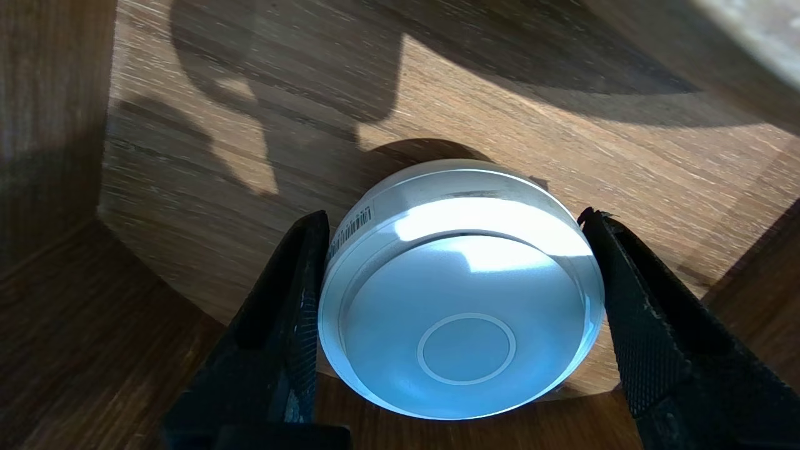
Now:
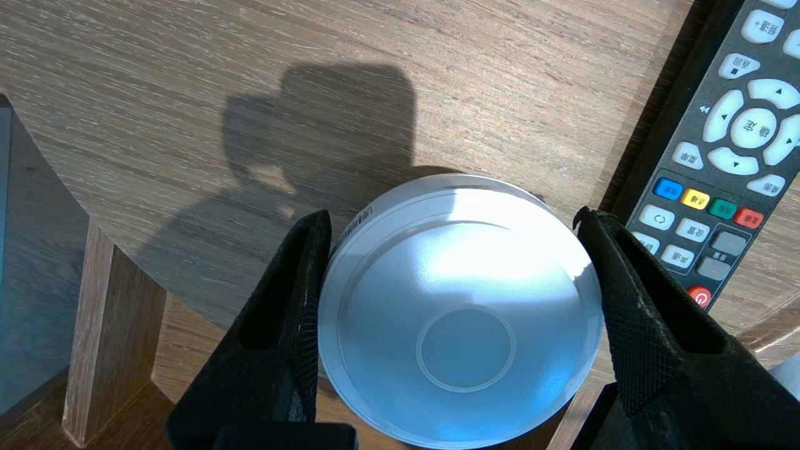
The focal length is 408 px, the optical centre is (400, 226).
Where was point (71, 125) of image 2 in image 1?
out of view
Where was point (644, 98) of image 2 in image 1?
out of view
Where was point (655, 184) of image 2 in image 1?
out of view
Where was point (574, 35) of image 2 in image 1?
out of view
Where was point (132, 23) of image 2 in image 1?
out of view
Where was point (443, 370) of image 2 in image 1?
moved
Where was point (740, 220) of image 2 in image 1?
out of view
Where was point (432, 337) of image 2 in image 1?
moved
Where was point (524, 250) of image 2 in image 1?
moved
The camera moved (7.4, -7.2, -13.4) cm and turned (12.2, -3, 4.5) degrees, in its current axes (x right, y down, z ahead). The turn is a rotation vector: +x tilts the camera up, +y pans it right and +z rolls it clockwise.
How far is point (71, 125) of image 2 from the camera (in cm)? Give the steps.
Match in image 1: out of view, so can't triangulate
Depth: about 17.2 cm
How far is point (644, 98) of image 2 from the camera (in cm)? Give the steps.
Match in image 1: out of view, so can't triangulate
Depth: about 16.3 cm
